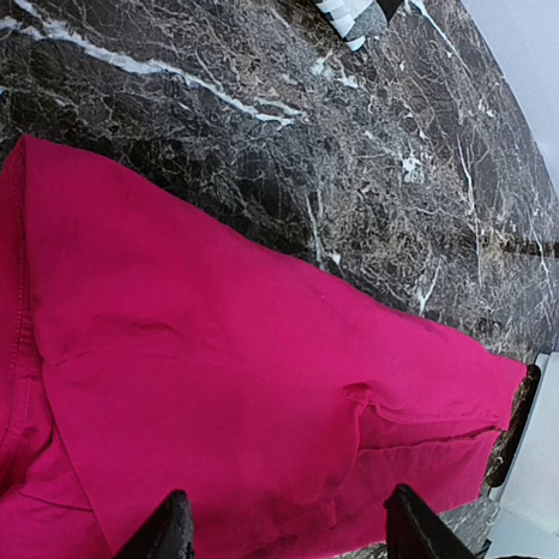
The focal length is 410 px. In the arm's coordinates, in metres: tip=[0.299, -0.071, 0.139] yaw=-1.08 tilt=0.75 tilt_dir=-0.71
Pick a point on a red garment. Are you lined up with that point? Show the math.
Red garment: pixel (162, 354)
Going straight down, the gripper lands at: (127, 377)
Offset right in the image ≈ 0.018 m
Offset up in the image ≈ 0.008 m
Image right, in the arm's axes = (cos(yaw), sin(yaw)) = (cos(-1.08), sin(-1.08)) = (0.471, -0.882)
Image up, in the arm's axes = (-sin(yaw), cos(yaw)) = (0.882, 0.471)
Move = offset right × image right + offset up × image up = 0.018 × (0.471, -0.882) + 0.008 × (0.882, 0.471) = (0.016, -0.012) m
Target = tip + move = (0.299, -0.071) + (0.016, -0.012) = (0.315, -0.083) m
Length of the move = √(0.016² + (-0.012)²) = 0.02000 m
Lined up (within 0.02 m)? 0.02000 ≥ 0.02, so no
